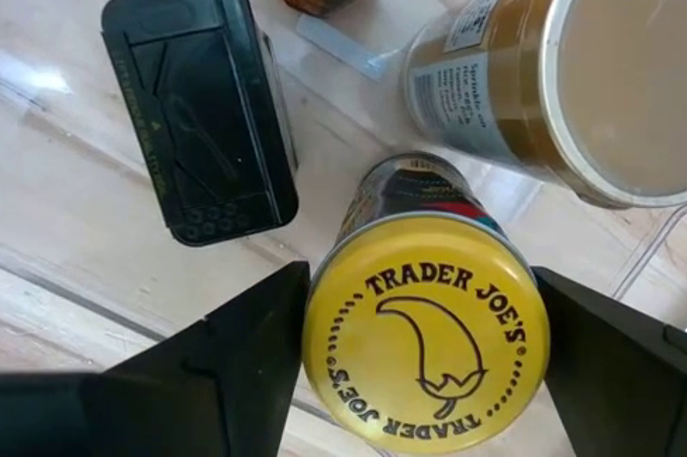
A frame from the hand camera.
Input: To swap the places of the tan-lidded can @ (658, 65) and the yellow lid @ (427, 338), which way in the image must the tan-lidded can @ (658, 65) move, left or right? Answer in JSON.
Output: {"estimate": "left"}
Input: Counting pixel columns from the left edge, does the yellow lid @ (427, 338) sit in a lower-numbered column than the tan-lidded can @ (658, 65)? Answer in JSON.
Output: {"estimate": "yes"}
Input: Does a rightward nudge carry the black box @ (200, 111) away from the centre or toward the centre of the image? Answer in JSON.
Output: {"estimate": "toward the centre"}
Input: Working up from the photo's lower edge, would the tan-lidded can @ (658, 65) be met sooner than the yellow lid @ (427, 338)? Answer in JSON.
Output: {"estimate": "no"}
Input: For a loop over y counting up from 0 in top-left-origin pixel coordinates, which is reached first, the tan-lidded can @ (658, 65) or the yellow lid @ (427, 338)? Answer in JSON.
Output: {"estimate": "the tan-lidded can"}
